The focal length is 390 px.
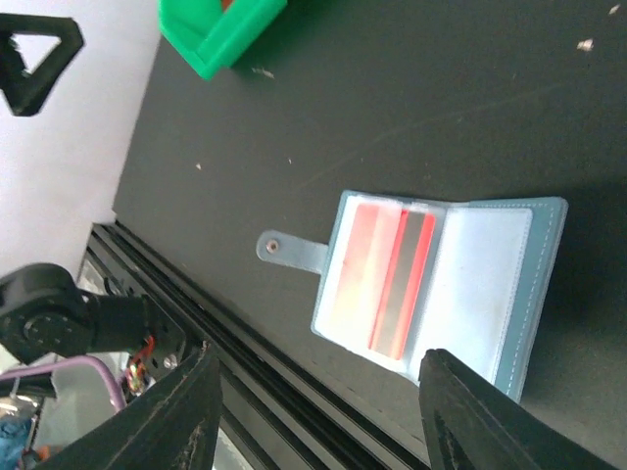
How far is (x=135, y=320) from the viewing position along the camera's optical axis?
412 mm

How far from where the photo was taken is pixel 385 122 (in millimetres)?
265

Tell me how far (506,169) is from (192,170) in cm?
34.8

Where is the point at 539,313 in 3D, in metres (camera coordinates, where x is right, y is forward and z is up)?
(0.088, 0.146, -0.030)

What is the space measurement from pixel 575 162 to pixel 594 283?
5.8 cm

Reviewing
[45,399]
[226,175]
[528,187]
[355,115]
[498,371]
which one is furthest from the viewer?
[45,399]

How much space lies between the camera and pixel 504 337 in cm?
15.7

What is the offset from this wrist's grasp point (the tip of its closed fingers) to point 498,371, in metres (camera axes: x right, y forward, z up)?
(0.074, 0.060, -0.022)

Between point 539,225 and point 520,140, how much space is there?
0.070 metres

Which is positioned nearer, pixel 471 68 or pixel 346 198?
pixel 471 68

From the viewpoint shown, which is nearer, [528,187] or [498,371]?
[498,371]

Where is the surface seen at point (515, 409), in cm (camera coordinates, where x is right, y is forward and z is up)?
(3.4, 6.2, -2.8)

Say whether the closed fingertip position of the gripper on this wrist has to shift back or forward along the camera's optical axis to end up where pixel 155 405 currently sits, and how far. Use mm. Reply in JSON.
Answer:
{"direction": "back", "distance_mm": 31}

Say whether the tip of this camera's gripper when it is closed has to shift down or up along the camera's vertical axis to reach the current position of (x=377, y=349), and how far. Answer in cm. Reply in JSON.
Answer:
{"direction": "down", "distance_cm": 3.3}

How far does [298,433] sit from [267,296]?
10.6 cm

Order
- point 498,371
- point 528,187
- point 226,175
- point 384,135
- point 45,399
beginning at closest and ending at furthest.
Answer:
point 498,371 → point 528,187 → point 384,135 → point 226,175 → point 45,399

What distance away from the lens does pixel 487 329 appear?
6.54 inches

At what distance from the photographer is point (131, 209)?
56.3 centimetres

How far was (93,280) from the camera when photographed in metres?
0.610

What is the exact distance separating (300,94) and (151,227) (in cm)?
28.9

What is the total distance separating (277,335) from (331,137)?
0.161m

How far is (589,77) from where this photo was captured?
0.184 meters

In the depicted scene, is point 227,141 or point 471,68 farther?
point 227,141

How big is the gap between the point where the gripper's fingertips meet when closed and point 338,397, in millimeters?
179

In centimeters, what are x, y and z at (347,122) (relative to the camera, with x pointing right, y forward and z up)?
(2.9, 29.0, 8.6)

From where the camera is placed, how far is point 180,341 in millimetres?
381

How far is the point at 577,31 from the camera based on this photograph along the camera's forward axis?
19.1 cm
